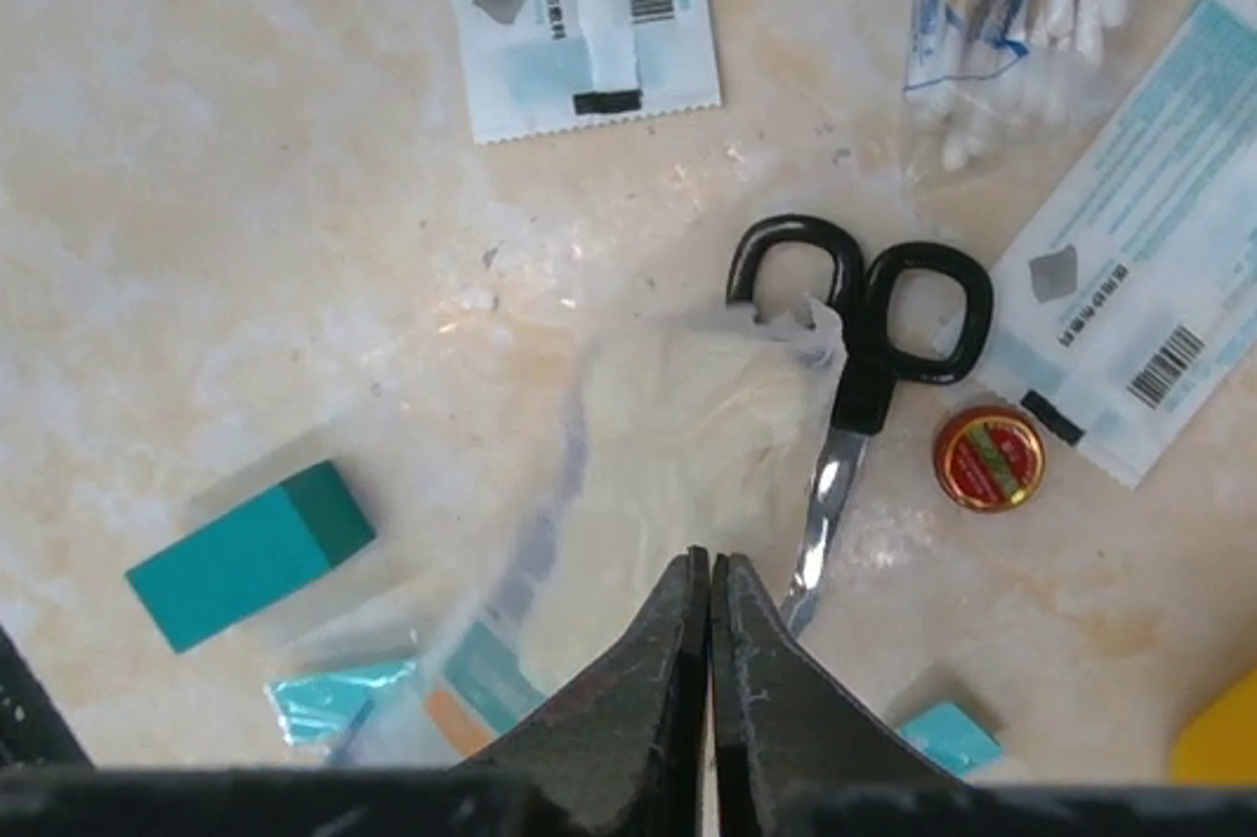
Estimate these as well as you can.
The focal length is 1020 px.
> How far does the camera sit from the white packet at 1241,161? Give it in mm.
231 mm
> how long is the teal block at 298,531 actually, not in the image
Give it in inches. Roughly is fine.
2 in
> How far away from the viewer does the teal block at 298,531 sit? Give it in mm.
244 mm
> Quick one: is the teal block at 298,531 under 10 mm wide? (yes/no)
No
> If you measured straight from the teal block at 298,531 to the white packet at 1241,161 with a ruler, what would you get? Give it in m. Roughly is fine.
0.24 m
